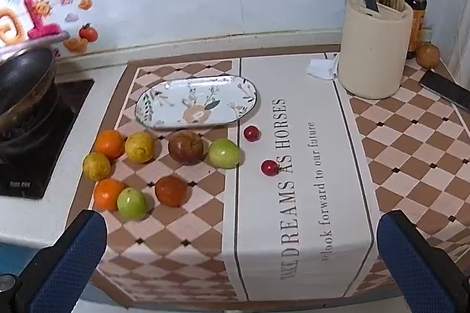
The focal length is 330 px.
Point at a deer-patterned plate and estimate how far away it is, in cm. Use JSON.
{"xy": [192, 102], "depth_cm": 75.2}
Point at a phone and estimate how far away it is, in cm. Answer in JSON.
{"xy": [441, 86], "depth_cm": 70.1}
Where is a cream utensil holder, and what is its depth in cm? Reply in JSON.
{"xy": [374, 45], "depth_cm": 61.4}
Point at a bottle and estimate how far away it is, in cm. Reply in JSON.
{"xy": [415, 0], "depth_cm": 67.4}
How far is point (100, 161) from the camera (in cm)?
60.9
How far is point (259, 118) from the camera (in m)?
0.702
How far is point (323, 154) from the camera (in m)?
0.615
